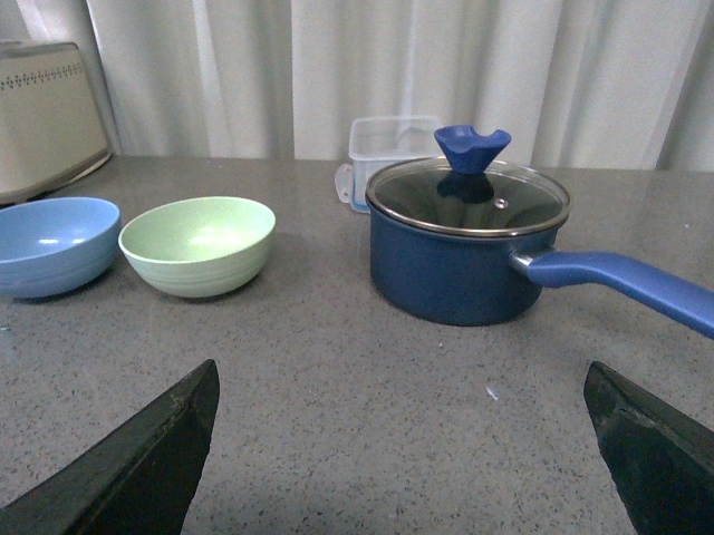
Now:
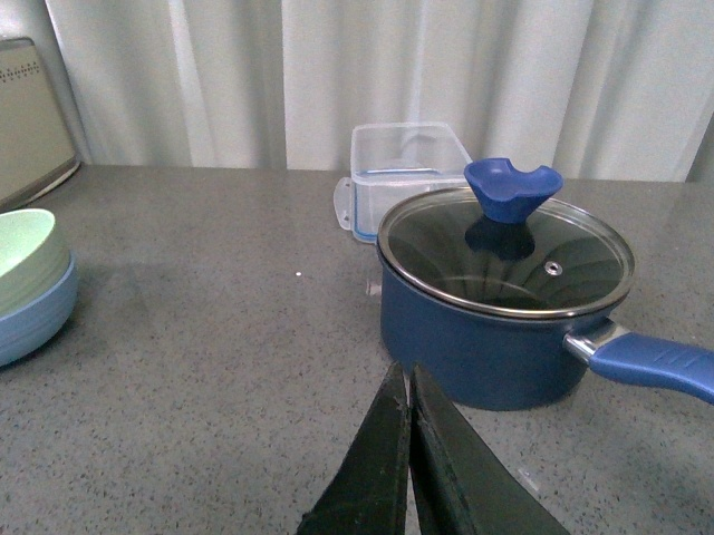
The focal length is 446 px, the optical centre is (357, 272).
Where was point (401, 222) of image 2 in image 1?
[386, 179]
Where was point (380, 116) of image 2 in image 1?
[378, 111]
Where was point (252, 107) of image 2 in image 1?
[264, 104]
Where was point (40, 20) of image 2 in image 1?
[84, 27]
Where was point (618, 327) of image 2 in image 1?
[556, 250]
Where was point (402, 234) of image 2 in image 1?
[388, 190]
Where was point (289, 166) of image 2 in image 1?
[296, 156]
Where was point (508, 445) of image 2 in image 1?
[468, 347]
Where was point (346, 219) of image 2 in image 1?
[345, 194]
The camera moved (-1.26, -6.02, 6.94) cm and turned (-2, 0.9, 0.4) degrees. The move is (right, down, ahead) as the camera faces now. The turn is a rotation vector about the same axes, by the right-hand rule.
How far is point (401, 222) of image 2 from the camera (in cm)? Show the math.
Match in image 1: (386, 179)
Lens distortion: small
With the camera's turn undone = (386, 179) rotated by (2, -0.9, -0.4) degrees = (378, 163)
Parallax in y = 163 − 222 = -59 px
Pixels from centre = 163 − 272 = -109 px
Depth = (focal length × move down − pixels from centre × move ahead) / parallax = (446 × (-6.02) − (-109) × 6.94) / (-59) = (-2684.92 − (-756.46)) / (-59) = -1928.46 / (-59) = 32.7 cm
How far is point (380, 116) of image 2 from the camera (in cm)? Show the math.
Match in image 1: (378, 111)
Lens distortion: small
With the camera's turn undone = (378, 111) rotated by (2, -0.9, -0.4) degrees = (370, 93)
Parallax in y = 93 − 116 = -23 px
Pixels from centre = 93 − 272 = -179 px
Depth = (focal length × move down − pixels from centre × move ahead) / parallax = (446 × (-6.02) − (-179) × 6.94) / (-23) = (-2684.92 − (-1242.26)) / (-23) = -1442.66 / (-23) = 62.7 cm
